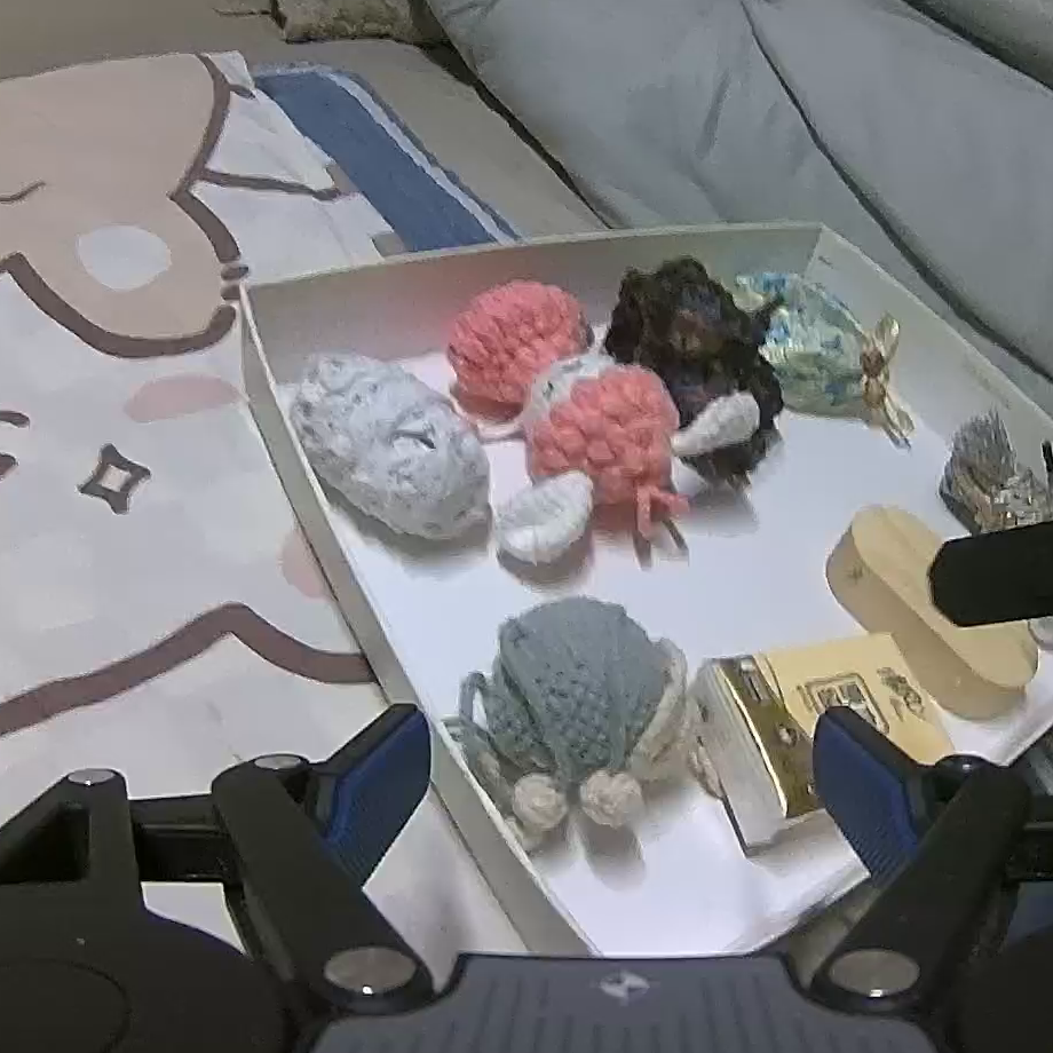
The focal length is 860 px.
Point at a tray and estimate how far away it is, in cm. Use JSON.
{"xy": [671, 883], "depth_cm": 22.6}
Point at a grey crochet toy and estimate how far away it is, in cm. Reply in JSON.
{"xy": [588, 707], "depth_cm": 20.8}
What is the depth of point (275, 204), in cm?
39.8
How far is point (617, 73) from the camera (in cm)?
52.0
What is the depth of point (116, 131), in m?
0.414
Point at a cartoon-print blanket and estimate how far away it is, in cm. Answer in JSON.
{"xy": [9, 547], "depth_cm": 23.7}
